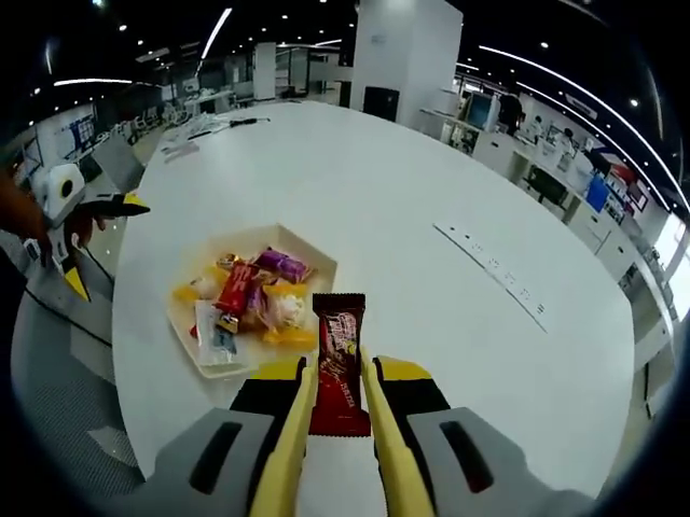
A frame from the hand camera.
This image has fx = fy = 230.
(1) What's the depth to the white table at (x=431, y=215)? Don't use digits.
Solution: Forty-three centimetres
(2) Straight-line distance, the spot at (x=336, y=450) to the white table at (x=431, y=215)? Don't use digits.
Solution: Forty-three centimetres
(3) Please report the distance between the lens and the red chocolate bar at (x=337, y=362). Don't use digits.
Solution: Thirteen centimetres
